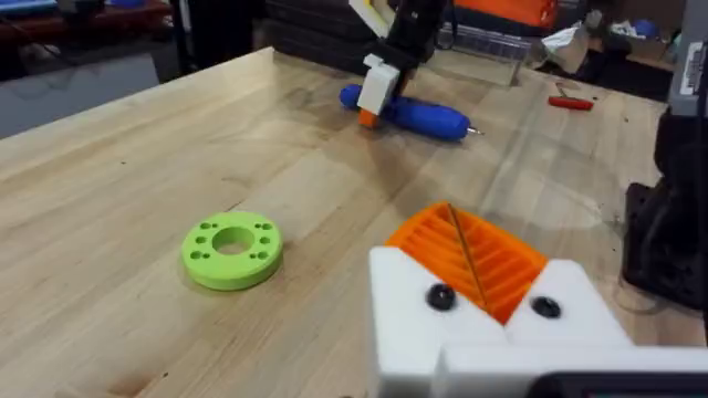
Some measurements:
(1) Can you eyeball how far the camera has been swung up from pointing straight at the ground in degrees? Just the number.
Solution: 53
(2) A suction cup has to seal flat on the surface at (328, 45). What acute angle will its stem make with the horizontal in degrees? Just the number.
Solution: 3
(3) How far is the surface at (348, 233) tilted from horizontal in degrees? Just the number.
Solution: 0
